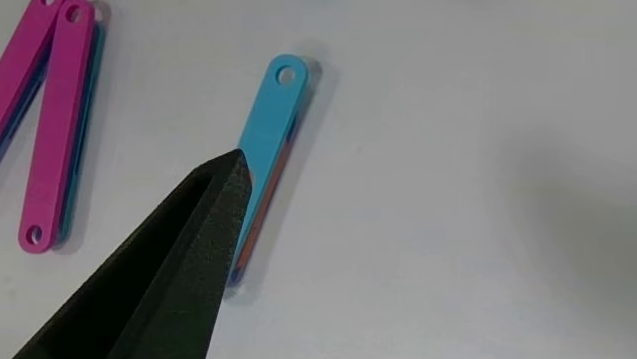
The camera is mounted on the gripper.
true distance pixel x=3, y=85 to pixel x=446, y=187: 9.3 in
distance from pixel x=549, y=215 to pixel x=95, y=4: 10.3 in
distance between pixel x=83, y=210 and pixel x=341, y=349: 6.0 in
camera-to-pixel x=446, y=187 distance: 10.8 in
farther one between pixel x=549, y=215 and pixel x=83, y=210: pixel x=83, y=210
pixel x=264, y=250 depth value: 12.1 in
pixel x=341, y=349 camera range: 11.1 in
